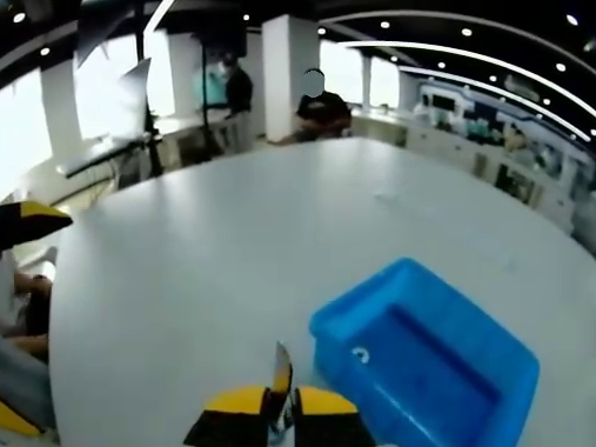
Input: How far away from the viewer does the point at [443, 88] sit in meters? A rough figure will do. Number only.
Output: 4.1
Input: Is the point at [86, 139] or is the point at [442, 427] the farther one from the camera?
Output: point at [86, 139]
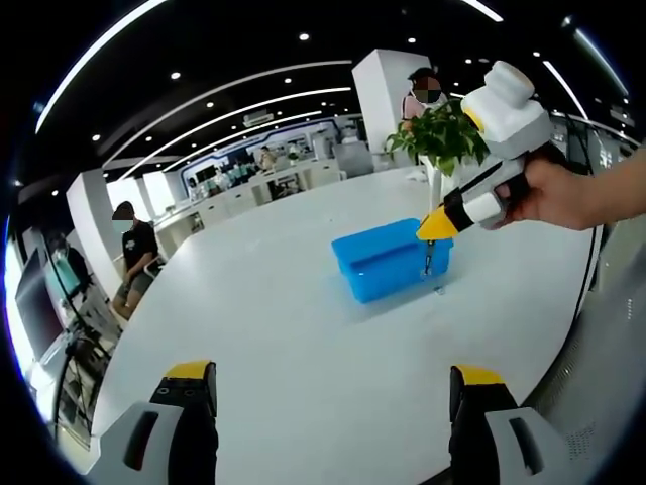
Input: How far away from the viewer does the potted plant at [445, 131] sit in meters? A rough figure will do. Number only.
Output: 0.5
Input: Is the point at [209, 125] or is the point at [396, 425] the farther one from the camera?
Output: point at [209, 125]
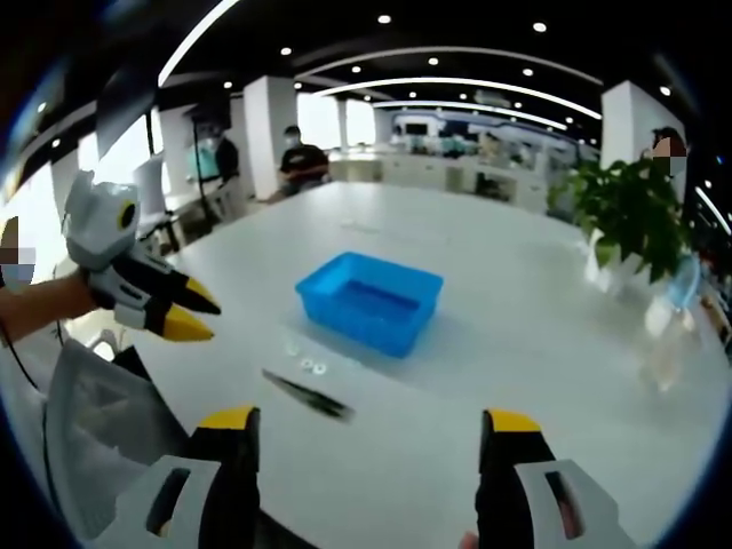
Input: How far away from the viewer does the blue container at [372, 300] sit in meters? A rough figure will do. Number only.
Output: 0.4
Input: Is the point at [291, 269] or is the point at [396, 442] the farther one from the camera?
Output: point at [291, 269]
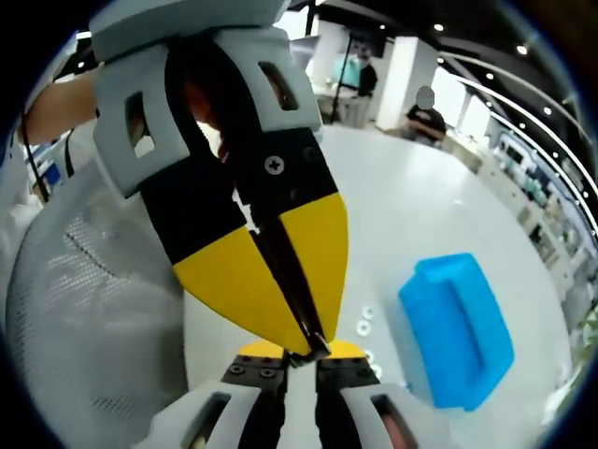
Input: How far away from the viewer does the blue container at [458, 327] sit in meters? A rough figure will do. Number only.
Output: 0.2
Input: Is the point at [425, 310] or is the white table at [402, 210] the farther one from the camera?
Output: white table at [402, 210]
